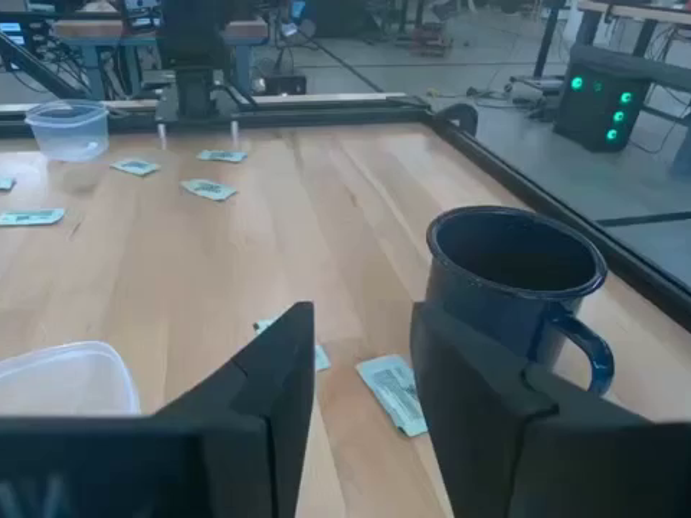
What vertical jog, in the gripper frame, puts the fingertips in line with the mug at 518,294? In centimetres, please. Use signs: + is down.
5.4
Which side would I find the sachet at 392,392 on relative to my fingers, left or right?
right
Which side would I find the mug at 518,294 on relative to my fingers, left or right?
right
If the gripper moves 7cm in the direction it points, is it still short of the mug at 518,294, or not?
yes
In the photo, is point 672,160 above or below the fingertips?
above
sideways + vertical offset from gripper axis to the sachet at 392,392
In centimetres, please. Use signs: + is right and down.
3.6, 13.0
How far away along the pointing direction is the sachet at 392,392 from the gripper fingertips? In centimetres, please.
15.5
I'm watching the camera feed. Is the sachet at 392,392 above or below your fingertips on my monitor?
below
